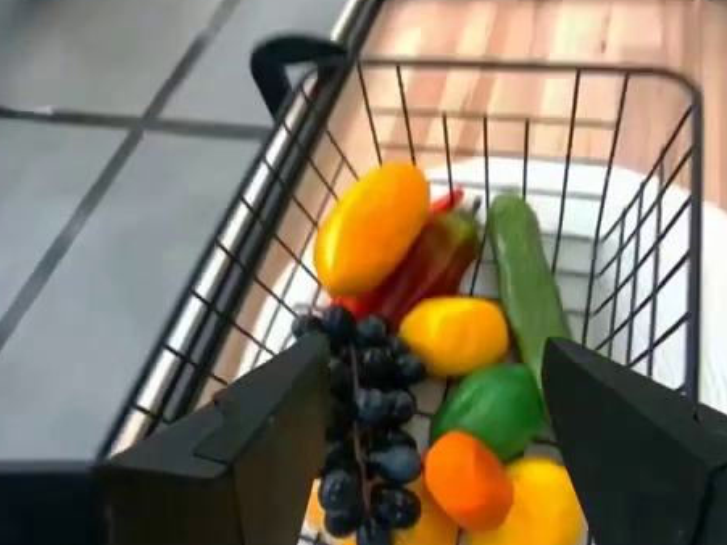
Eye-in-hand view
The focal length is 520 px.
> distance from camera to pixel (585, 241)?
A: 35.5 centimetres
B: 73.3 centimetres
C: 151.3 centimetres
A
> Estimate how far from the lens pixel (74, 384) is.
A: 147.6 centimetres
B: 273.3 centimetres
A
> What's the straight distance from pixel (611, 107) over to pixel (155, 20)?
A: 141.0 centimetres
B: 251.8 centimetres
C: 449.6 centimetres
B
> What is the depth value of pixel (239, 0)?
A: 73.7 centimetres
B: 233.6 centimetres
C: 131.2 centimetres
B
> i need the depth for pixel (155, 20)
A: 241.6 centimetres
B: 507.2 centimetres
A
